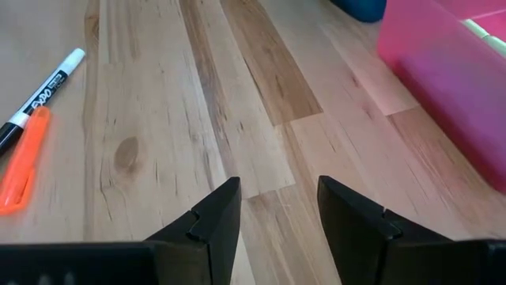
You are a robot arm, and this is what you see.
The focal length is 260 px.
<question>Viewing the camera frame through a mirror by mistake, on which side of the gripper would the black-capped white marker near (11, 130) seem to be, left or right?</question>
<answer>right</answer>
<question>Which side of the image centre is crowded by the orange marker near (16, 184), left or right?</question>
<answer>left</answer>
